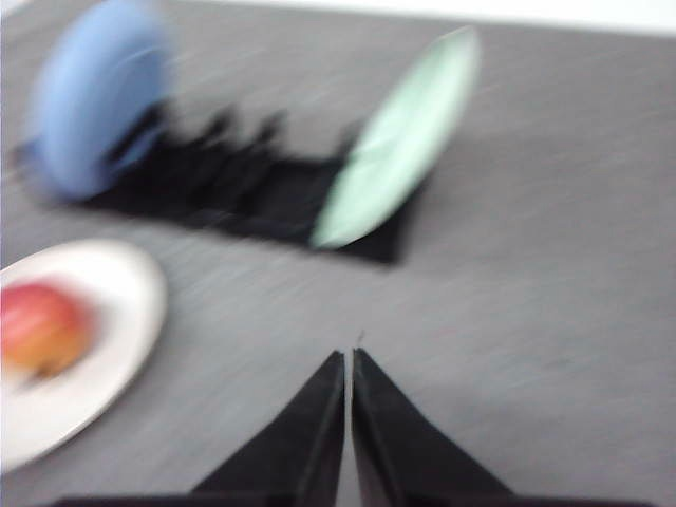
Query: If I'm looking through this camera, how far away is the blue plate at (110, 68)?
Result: roughly 16.7 in
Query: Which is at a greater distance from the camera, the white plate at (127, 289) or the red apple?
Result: the white plate
